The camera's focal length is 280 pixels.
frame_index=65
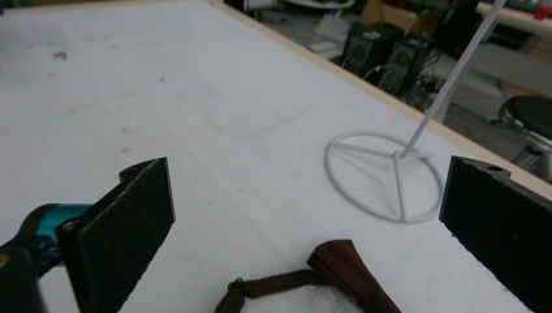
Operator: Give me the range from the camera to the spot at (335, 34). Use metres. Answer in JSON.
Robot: {"value_m": 2.32}
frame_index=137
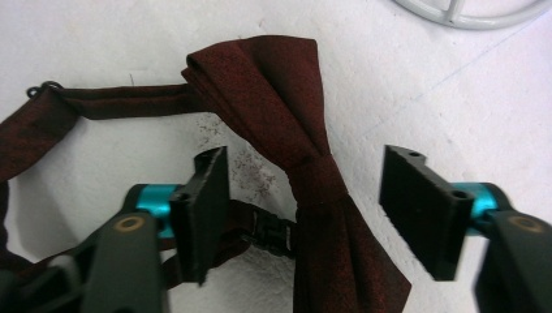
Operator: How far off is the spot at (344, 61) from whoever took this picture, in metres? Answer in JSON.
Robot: {"value_m": 0.13}
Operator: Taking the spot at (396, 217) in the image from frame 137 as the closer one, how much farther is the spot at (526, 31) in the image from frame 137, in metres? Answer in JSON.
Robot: {"value_m": 0.05}
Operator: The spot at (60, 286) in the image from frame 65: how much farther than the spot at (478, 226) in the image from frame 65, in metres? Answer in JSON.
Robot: {"value_m": 0.12}
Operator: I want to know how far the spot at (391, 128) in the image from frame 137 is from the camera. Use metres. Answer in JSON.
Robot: {"value_m": 0.13}
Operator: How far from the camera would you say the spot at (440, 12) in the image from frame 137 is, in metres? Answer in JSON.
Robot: {"value_m": 0.13}
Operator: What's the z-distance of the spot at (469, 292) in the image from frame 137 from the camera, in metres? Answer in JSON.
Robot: {"value_m": 0.13}
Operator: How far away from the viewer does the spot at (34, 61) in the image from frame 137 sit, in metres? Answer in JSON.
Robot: {"value_m": 0.12}
